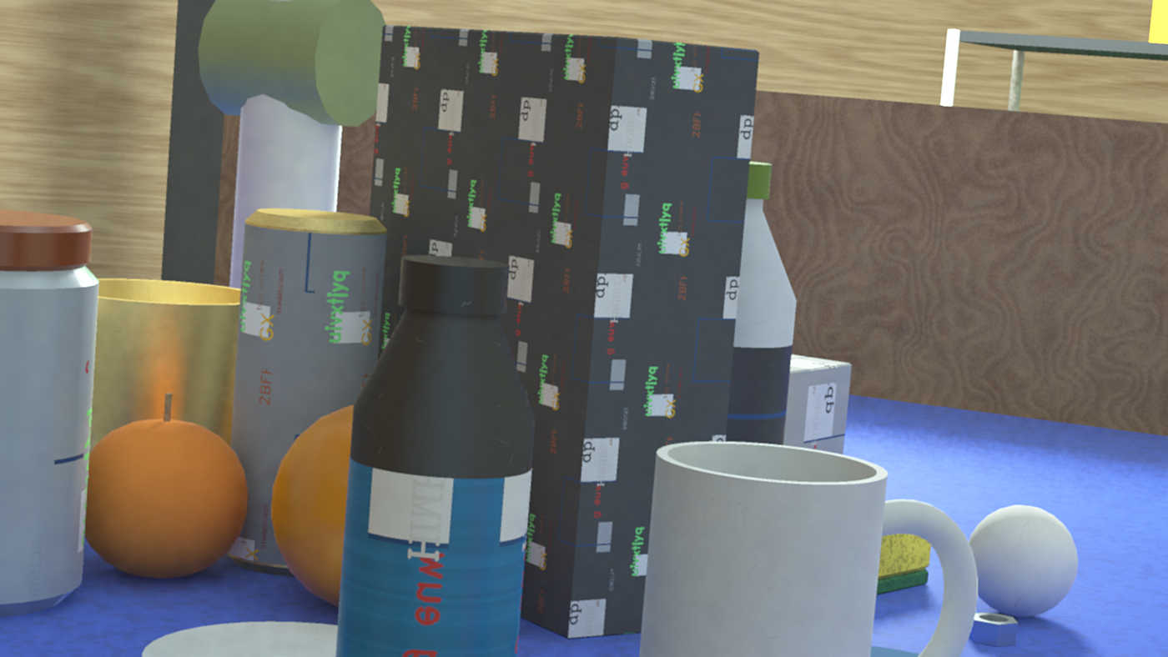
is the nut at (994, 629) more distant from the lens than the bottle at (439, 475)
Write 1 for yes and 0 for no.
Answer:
1
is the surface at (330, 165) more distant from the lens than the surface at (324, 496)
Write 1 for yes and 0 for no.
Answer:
1
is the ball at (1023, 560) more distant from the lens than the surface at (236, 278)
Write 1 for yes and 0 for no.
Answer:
0
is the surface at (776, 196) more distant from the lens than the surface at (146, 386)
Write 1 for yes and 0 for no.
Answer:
1
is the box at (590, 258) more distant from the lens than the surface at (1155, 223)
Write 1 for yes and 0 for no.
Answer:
0
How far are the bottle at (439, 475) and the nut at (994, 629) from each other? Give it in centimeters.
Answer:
29.3
